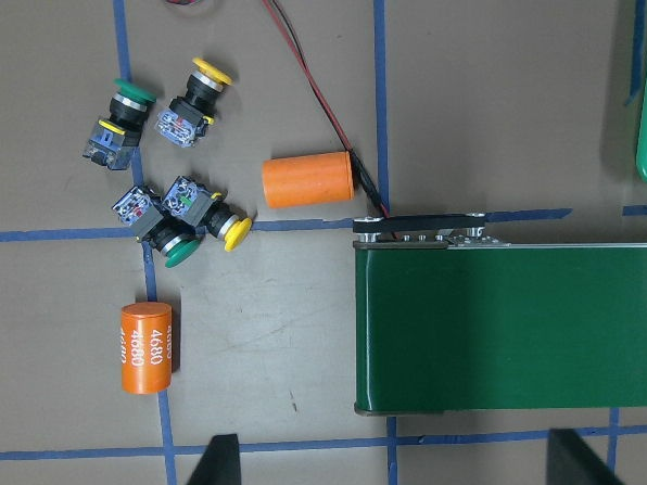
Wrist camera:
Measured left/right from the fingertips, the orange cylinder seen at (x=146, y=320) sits 8.2 inches left.
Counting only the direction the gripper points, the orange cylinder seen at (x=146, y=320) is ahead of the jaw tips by 12.4 inches.
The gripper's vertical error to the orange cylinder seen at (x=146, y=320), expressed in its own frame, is 1.3 inches down.
